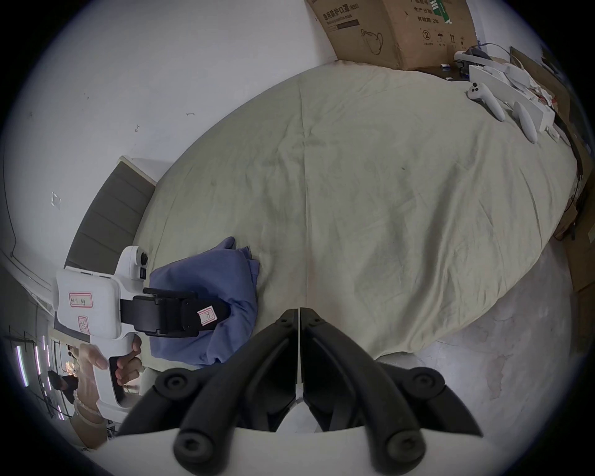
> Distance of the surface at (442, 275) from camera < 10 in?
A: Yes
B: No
A
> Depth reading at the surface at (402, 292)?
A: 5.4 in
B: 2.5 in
A
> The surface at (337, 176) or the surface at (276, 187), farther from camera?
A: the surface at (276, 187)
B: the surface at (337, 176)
A
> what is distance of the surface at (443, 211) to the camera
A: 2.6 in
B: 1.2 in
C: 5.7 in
C
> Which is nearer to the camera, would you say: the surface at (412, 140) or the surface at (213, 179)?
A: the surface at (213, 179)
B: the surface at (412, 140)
B
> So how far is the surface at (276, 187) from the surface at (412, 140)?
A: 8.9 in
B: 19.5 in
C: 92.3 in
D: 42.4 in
A
